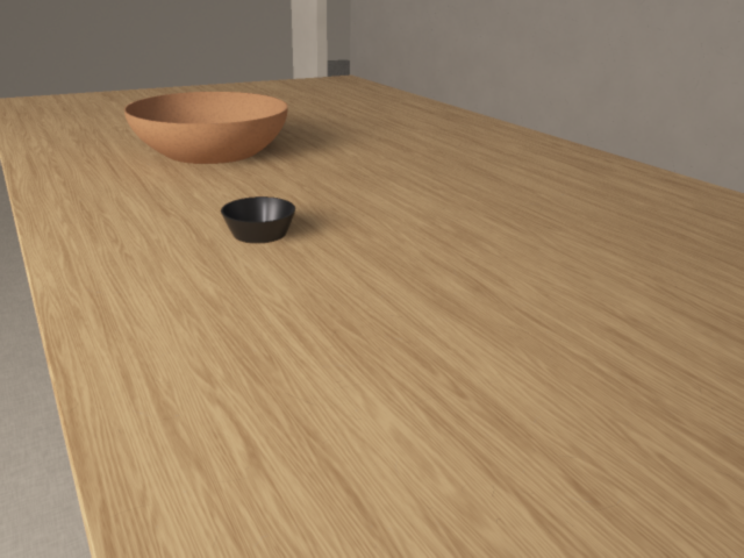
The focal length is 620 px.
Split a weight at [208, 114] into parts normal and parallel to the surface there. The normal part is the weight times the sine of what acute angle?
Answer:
35°
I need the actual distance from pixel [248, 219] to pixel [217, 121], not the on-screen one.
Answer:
43.4 cm
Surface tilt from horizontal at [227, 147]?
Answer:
53°
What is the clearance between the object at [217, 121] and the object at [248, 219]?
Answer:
20.1 cm
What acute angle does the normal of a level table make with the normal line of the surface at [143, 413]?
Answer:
0°
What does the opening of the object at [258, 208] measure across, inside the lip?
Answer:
7.8 cm
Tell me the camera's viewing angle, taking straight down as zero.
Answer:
63°
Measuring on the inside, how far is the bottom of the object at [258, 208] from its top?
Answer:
2.7 cm
